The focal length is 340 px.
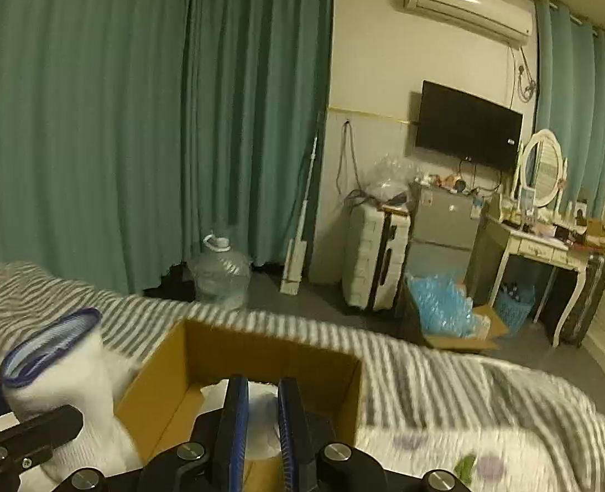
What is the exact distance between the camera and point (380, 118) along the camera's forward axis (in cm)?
193.9

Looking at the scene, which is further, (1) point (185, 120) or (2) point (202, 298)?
(1) point (185, 120)

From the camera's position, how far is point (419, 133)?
1.89 m

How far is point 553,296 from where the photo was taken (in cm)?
194.4

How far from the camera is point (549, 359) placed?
165.6 cm

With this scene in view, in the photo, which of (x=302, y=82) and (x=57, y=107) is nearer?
(x=57, y=107)

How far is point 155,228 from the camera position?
182.8 centimetres

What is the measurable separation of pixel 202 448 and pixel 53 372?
0.09m

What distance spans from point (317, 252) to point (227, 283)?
77.7cm

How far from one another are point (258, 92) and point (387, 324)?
1593 mm

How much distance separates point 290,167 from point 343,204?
401mm

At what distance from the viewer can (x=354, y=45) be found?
1825 mm

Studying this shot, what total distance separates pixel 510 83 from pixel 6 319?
2620mm

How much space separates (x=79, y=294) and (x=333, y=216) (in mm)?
1713

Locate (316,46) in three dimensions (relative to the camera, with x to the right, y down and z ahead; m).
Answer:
(0.123, -1.260, 1.890)

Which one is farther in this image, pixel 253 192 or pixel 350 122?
pixel 253 192

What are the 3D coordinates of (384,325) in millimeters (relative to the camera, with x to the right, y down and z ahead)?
(469, 432, 1851)

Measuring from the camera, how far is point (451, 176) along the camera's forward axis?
193.9 cm

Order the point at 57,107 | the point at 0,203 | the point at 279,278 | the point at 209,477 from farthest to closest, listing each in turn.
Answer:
the point at 279,278
the point at 57,107
the point at 0,203
the point at 209,477

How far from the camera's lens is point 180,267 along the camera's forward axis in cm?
211.8

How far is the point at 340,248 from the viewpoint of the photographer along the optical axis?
218.9 cm

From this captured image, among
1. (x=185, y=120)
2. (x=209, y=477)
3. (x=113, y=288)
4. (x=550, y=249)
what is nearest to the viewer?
(x=209, y=477)

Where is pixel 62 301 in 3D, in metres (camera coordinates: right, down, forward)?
(-0.471, 0.095, 0.547)
